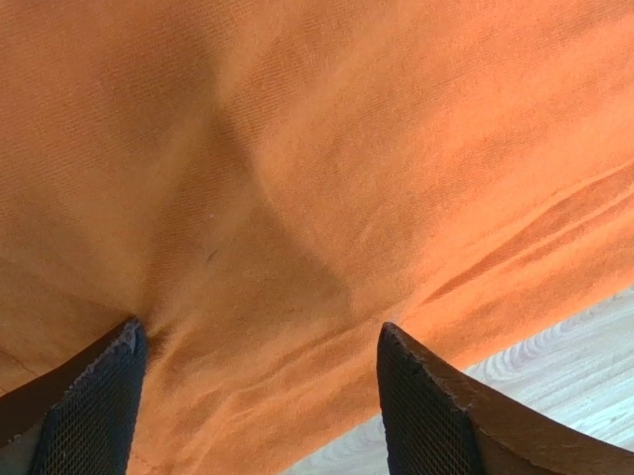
**Question:** So how far away from us is the point at (281, 227) in this picture in centimetres? Roughly is fine. Answer in a sentence.
**Answer:** The z-distance from the camera to the point at (281, 227) is 14 centimeters.

**Question:** Depth to the point at (14, 323), please. (Unit: centimetres) Roughly is fine. Answer in a sentence.
**Answer:** The point at (14, 323) sits 13 centimeters from the camera.

**Question:** Estimate the camera's range to the point at (580, 216). (Unit: centimetres) Roughly is fine. Answer in a sentence.
**Answer:** From where the picture was taken, the point at (580, 216) is about 17 centimeters away.

**Question:** How far away does the point at (410, 83) sit from the point where this was shot in centimetres? Roughly is fine. Answer in a sentence.
**Answer:** From the viewpoint of this photo, the point at (410, 83) is 13 centimeters away.

